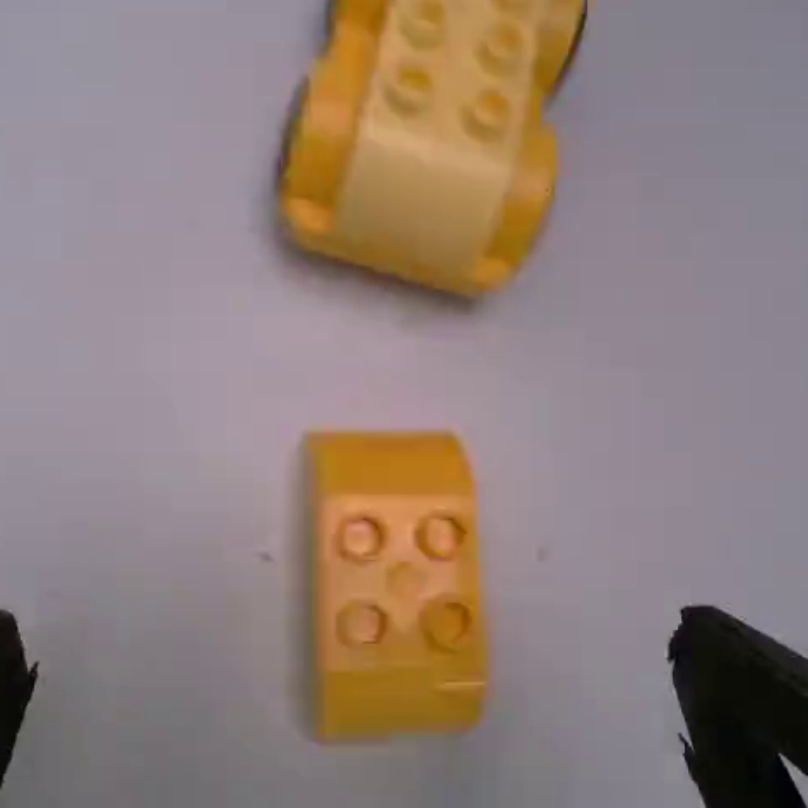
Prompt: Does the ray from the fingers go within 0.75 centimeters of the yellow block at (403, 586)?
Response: nope

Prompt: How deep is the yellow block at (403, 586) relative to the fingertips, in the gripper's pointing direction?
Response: 30 millimeters

